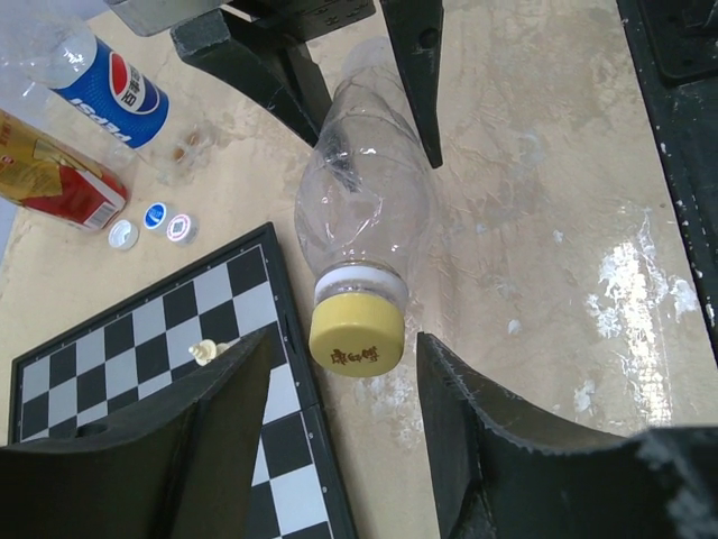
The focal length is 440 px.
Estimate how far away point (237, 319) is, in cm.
35.1
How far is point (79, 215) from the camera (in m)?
0.453
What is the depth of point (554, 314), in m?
0.286
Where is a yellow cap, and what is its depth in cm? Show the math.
Location: (357, 328)
Opposite edges: (310, 335), (403, 335)
Size in pixels = 403 - 310 = 93 px
Real size ≈ 2.8 cm
Depth = focal length × real size / size in pixels = 440 × 2.8 / 93 = 13.2 cm
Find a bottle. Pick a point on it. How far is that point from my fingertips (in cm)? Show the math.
Where the fingertips would meet: pixel (341, 345), depth ≈ 14.8 cm
Bottle: pixel (365, 195), depth ≈ 15.1 cm
Ahead = object depth - fingertip depth = 15.1 - 14.8 = 0.3 cm
Right of the fingertips ≈ 0.8 cm
Down from the fingertips ≈ -5.1 cm
Total distance = √(ahead² + right² + down²) = √(0.3² + 0.8² + (-5.1)²) = 5.2 cm
